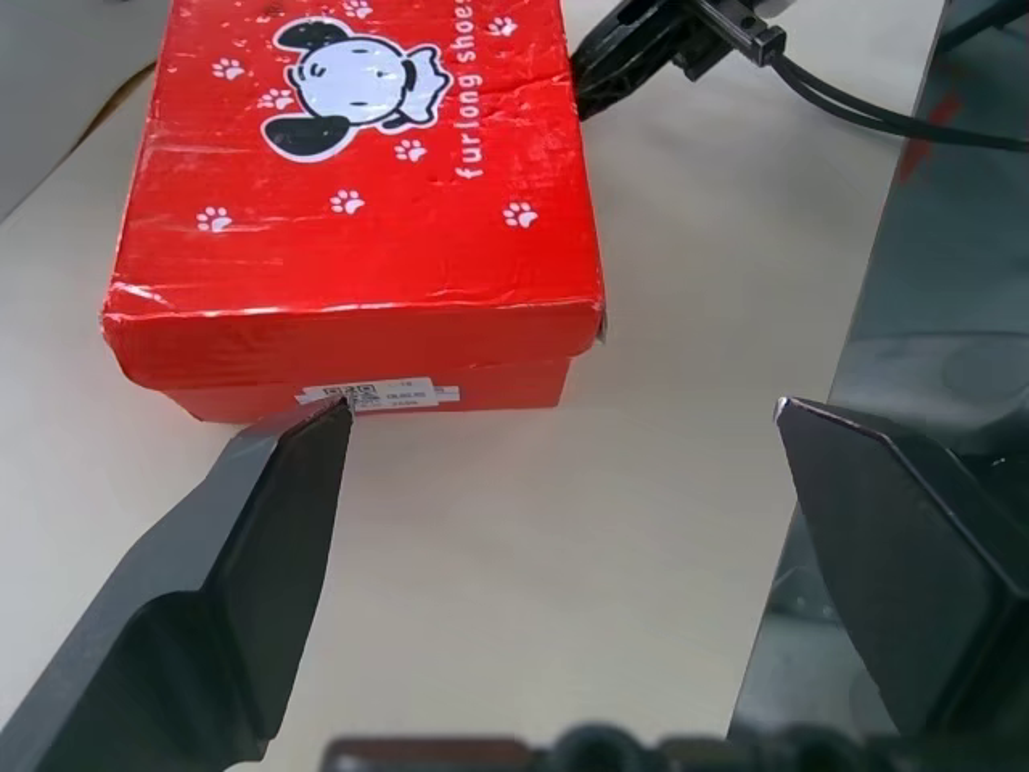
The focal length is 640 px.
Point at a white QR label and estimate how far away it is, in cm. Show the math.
Position in the image: (405, 393)
Opposite edges: (298, 400), (436, 391)
Size in the image = √((436 - 298)² + (400 - 391)²) = 138 px
True size ≈ 4.9 cm
Depth = focal length × true size / size in the image = 640 × 4.9 / 138 = 22.7 cm
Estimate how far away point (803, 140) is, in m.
0.314
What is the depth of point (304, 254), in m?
0.188
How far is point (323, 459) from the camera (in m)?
0.093
